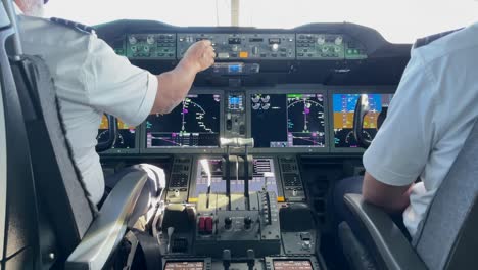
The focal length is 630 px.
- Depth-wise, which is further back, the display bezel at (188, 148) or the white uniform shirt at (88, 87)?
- The display bezel
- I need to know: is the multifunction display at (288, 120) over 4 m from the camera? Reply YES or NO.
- NO
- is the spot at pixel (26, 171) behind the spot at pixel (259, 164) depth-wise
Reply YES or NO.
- NO
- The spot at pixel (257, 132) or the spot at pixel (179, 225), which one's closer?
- The spot at pixel (179, 225)
